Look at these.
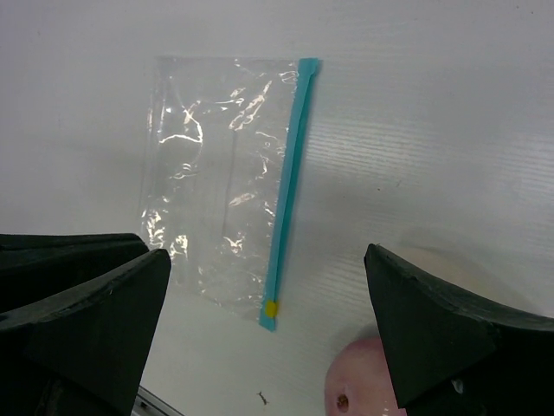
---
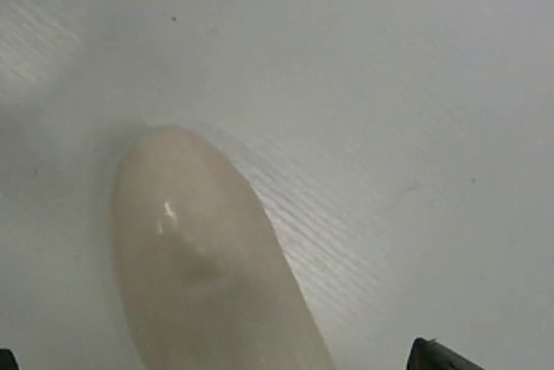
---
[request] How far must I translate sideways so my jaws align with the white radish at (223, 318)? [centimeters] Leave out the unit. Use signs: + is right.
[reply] 0.2
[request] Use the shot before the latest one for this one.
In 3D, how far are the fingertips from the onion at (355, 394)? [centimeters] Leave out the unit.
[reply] 12.1
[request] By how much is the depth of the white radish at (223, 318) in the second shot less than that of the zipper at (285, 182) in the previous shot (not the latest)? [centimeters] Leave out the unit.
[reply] 7.9
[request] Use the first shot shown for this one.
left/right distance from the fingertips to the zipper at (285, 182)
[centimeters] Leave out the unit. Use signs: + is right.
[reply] 1.2
